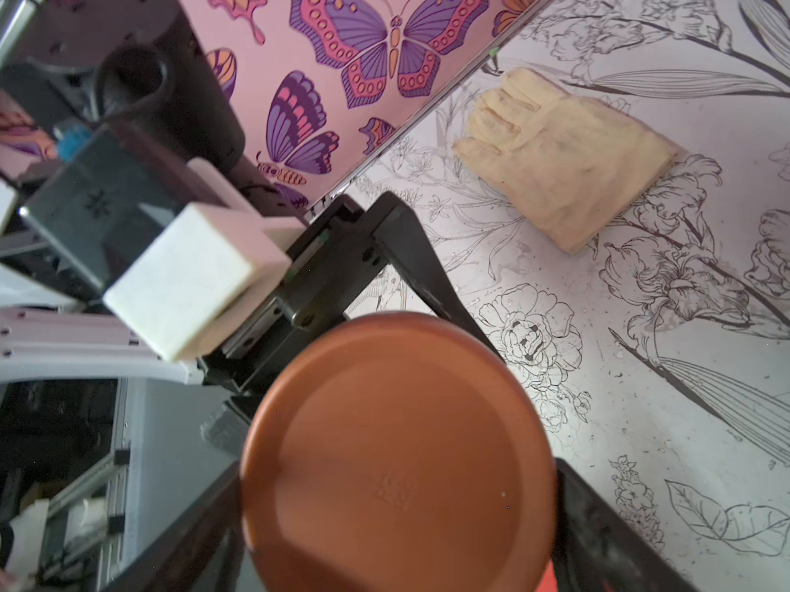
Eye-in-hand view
Q1. Left or right in the image: which way should the beige glove at [567, 155] be moved to line up with the gripper?
A1. left

Q2. Which way across the photo must the beige glove at [567, 155] be dragged so that it reaches the brown lid at [398, 471]? Answer right or left.
A2. left

Q3. up or down in the image to move the gripper toward the brown lid at [398, 471]?
A3. up

Q4. Hey, can you tell me whether the beige glove at [567, 155] is closer to the camera or farther from it than the brown lid at [398, 471]?
A4. farther

Q5. In this photo, which way must the brown lid at [398, 471] travel vertically to reach the beige glove at [567, 155]: up or down?
A5. up

